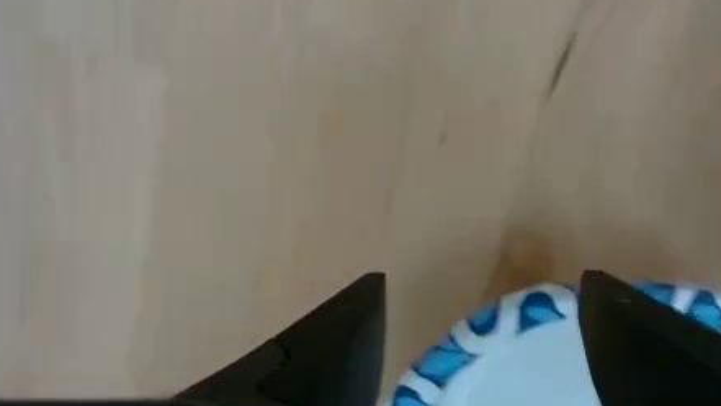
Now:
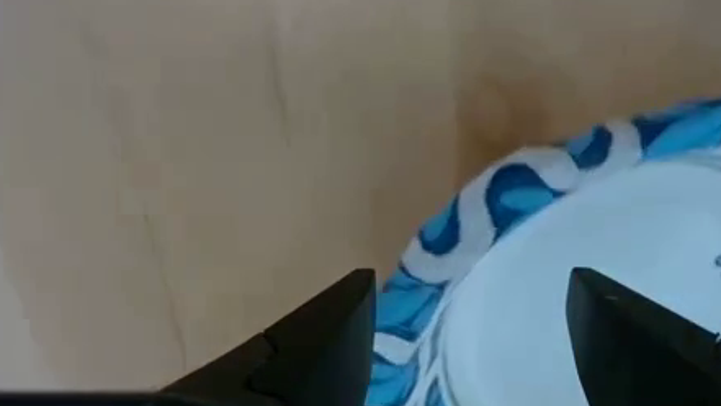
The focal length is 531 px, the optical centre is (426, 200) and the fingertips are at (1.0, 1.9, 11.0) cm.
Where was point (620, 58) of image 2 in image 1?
[609, 242]
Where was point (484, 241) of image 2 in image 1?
[509, 334]
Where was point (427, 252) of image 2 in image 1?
[472, 331]
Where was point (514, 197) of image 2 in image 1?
[535, 311]
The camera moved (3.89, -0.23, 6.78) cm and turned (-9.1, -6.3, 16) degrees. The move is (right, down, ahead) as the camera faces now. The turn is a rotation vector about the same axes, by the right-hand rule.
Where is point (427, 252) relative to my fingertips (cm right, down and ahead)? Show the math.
In image 1: (472, 331)
Lens distortion: small
With the camera's turn undone = (472, 331) rotated by (9.1, 6.3, -16) degrees = (552, 221)
Shift in x = 552 - 427 = 125 px
Pixels from centre = 552 - 426 = 126 px
Depth = (focal length * move right - pixels from centre * move ahead) / shift = (531 * 3.89 - 126 * 6.78) / 125 = (2065.59 - 854.28) / 125 = 1211.31 / 125 = 9.7 cm
Right of the camera = (x - centre x) * depth / focal length = (427 - 426) * 9.7 / 531 = 0.0 cm
Down from the camera = (y - centre y) * depth / focal length = (252 - 200) * 9.7 / 531 = 0.9 cm
Offset = (right, down, depth) - fingertips = (0.0, 0.9, 9.7) - (1.0, 1.9, 11.0) = (-1.0, -1.0, -1.3) cm
Between the fingers? maybe
